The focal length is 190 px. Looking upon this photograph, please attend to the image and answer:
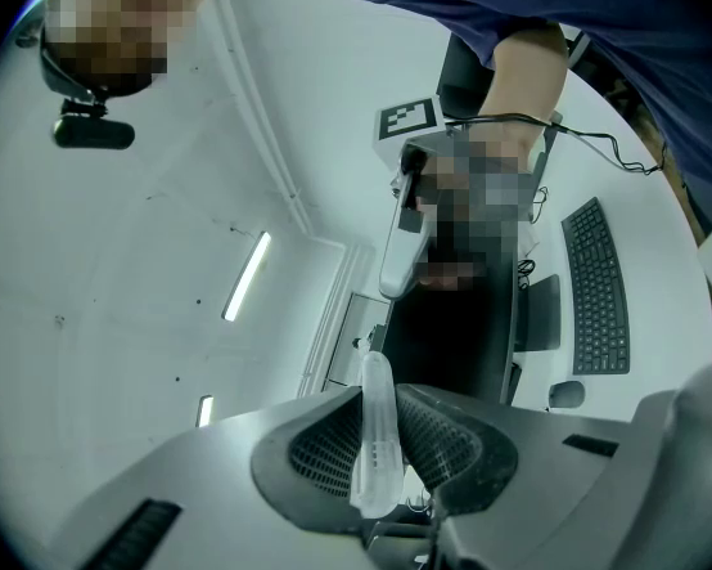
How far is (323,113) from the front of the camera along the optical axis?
5.208 ft

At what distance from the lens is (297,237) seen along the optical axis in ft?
12.423

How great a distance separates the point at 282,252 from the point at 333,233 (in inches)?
43.60

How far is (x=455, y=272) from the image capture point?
17.0cm

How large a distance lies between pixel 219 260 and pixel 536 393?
123.18 inches

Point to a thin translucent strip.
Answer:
[377, 441]

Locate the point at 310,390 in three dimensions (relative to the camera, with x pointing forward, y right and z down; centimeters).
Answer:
(303.3, -80.3, 178.7)

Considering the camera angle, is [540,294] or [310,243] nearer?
[540,294]

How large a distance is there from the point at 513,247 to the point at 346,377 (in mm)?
3486

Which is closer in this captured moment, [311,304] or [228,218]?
[228,218]

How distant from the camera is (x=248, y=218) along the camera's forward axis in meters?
2.634

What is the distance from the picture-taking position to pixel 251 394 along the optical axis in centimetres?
302.6

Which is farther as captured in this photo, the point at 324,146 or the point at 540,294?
the point at 324,146

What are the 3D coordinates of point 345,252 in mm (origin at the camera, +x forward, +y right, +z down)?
(3451, -199, -576)

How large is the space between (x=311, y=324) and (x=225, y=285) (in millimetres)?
1521

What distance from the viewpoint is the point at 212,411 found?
2.481 metres

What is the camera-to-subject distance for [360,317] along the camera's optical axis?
3661 mm

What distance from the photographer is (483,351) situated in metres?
0.386
